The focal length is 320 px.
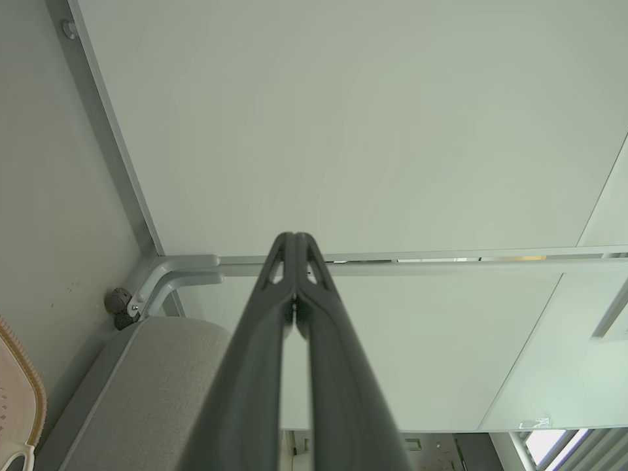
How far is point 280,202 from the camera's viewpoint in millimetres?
804

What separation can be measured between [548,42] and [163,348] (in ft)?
3.15

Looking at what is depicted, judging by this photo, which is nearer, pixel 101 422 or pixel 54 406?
pixel 101 422

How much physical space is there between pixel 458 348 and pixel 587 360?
18.89 inches

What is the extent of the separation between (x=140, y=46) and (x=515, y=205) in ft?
2.99

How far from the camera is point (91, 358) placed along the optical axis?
2.232 feet

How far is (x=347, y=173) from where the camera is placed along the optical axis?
2.497ft

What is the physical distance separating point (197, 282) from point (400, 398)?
939 mm

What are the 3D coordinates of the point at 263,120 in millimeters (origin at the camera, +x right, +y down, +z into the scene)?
(-109, -249, 683)

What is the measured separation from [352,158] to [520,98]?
35.1 cm

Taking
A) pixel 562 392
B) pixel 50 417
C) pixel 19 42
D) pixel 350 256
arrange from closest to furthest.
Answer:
pixel 19 42, pixel 50 417, pixel 350 256, pixel 562 392

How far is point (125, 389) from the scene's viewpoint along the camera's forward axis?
567mm

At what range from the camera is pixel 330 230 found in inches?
33.76

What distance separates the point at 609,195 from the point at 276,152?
795mm

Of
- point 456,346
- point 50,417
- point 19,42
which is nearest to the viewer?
point 19,42

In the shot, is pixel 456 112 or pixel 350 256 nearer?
pixel 456 112

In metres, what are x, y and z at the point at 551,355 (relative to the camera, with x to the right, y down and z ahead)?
(0.816, 0.413, 1.162)

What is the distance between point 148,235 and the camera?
0.93 metres

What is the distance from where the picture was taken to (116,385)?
57.3 centimetres

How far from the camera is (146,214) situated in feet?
2.68

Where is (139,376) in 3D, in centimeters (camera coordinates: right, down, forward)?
(-33.4, 27.1, 59.0)

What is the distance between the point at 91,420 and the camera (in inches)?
20.34

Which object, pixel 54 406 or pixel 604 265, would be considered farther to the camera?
pixel 604 265
